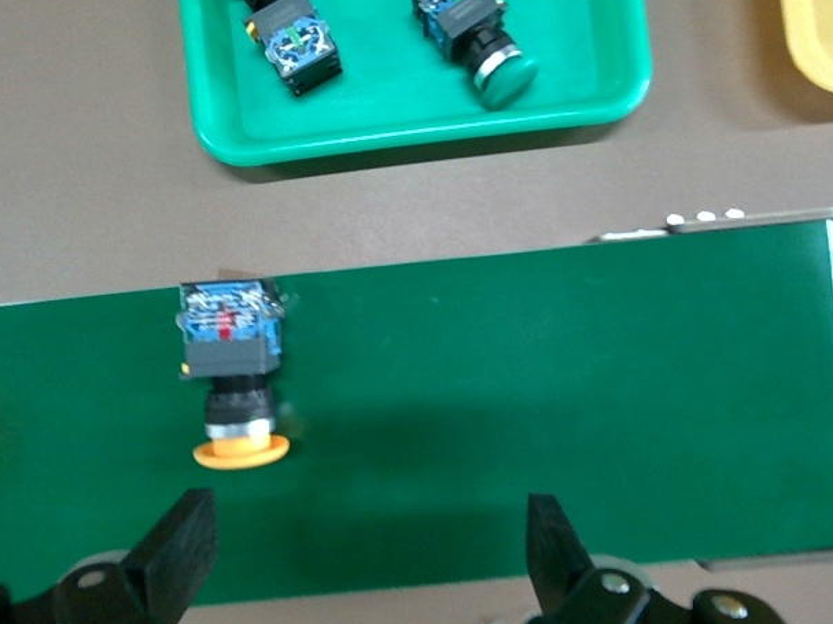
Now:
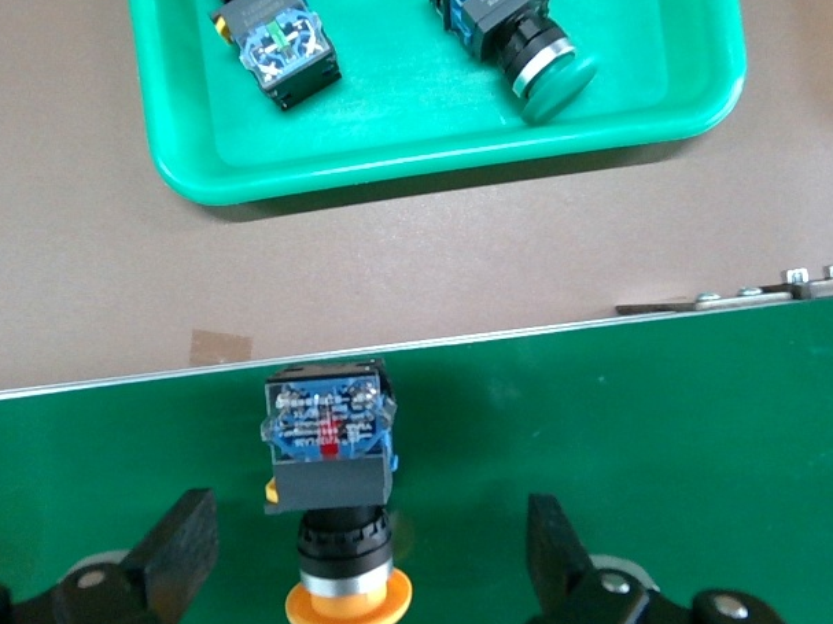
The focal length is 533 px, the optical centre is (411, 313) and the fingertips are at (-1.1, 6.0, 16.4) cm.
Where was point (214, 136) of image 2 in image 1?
[241, 114]
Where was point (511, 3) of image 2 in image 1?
[473, 17]
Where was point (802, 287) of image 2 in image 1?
[675, 226]
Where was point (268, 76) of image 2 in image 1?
[286, 67]
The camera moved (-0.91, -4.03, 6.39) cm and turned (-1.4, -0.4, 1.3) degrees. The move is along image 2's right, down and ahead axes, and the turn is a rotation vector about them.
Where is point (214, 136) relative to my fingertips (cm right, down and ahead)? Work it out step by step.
In image 1: (241, 114)
Lens distortion: small
With the camera's turn undone = (241, 114) rotated by (1.4, 0.4, -1.3) degrees = (239, 103)
Parallax in y = 103 - 136 = -33 px
Pixels from centre = 103 - 313 = -210 px
Depth = (focal length · move down - pixels from centre · move ahead) / parallax = (533 · (-4.03) - (-210) · 6.39) / (-33) = (-2147.99 - (-1341.9)) / (-33) = -806.09 / (-33) = 24.4 cm
Right of the camera = (x - centre x) · depth / focal length = (214 - 411) · 24.4 / 533 = -9.0 cm
Down from the camera = (y - centre y) · depth / focal length = (136 - 313) · 24.4 / 533 = -8.1 cm
Offset = (right, down, depth) - fingertips = (-9.0, -8.1, 24.4) - (-1.1, 6.0, 16.4) = (-7.9, -14.1, 8.0) cm
Between the fingers? no
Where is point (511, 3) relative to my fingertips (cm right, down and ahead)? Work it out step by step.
In image 1: (473, 17)
Lens distortion: small
With the camera's turn undone = (473, 17) rotated by (1.4, 0.4, -1.3) degrees = (471, -2)
Parallax in x = 471 - 511 = -40 px
Pixels from centre = 471 - 411 = 60 px
Depth = (focal length · move right - pixels from centre · move ahead) / parallax = (533 · (-0.91) - 60 · 6.39) / (-40) = (-485.03 - 383.4) / (-40) = -868.43 / (-40) = 21.7 cm
Right of the camera ≈ 4.1 cm
Down from the camera ≈ -12.8 cm
Offset = (right, down, depth) - fingertips = (4.1, -12.8, 21.7) - (-1.1, 6.0, 16.4) = (5.2, -18.8, 5.3) cm
Between the fingers? no
